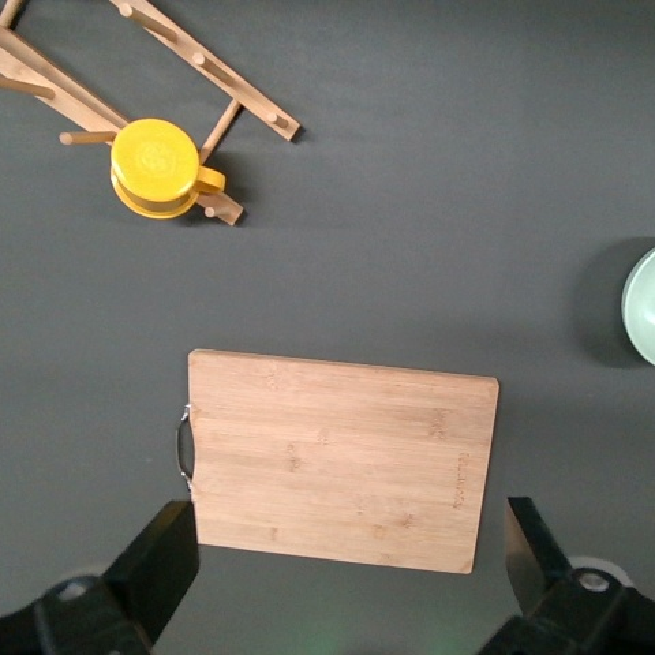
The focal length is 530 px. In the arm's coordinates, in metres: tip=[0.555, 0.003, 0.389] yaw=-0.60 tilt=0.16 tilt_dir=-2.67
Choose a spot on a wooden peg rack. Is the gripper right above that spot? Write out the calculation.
Wooden peg rack: pixel (227, 82)
Where the gripper would land: (405, 307)
Error right in the picture ≈ -0.153 m
Error up in the picture ≈ 0.211 m
Picture right, in the arm's axes = (cos(yaw), sin(yaw)) = (cos(-0.60), sin(-0.60)) = (0.825, -0.565)
Picture up, in the arm's axes = (-sin(yaw), cos(yaw)) = (0.565, 0.825)
Move = error right * picture right + error up * picture up = -0.153 * (0.825, -0.565) + 0.211 * (0.565, 0.825) = (-0.007, 0.261) m
Target = tip + move = (0.555, 0.003) + (-0.007, 0.261) = (0.548, 0.264) m
Length of the move = sqrt((-0.007)^2 + 0.261^2) = 0.261 m
Lined up (within 0.02 m)? 0.261 >= 0.02, so no
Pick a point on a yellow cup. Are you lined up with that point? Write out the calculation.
Yellow cup: pixel (158, 167)
Where the gripper would land: (405, 307)
Error right in the picture ≈ -0.193 m
Error up in the picture ≈ 0.136 m
Picture right, in the arm's axes = (cos(yaw), sin(yaw)) = (cos(-0.60), sin(-0.60)) = (0.825, -0.565)
Picture up, in the arm's axes = (-sin(yaw), cos(yaw)) = (0.565, 0.825)
Move = error right * picture right + error up * picture up = -0.193 * (0.825, -0.565) + 0.136 * (0.565, 0.825) = (-0.082, 0.221) m
Target = tip + move = (0.555, 0.003) + (-0.082, 0.221) = (0.473, 0.224) m
Length of the move = sqrt((-0.082)^2 + 0.221^2) = 0.236 m
Lined up (within 0.02 m)? 0.236 >= 0.02, so no
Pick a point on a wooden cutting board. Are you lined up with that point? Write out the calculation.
Wooden cutting board: pixel (341, 456)
Where the gripper would land: (405, 307)
Error right in the picture ≈ -0.070 m
Error up in the picture ≈ -0.163 m
Picture right, in the arm's axes = (cos(yaw), sin(yaw)) = (cos(-0.60), sin(-0.60)) = (0.825, -0.565)
Picture up, in the arm's axes = (-sin(yaw), cos(yaw)) = (0.565, 0.825)
Move = error right * picture right + error up * picture up = -0.070 * (0.825, -0.565) + (-0.163) * (0.565, 0.825) = (-0.150, -0.095) m
Target = tip + move = (0.555, 0.003) + (-0.150, -0.095) = (0.405, -0.092) m
Length of the move = sqrt((-0.150)^2 + (-0.095)^2) = 0.178 m
Lined up (within 0.02 m)? 0.178 >= 0.02, so no
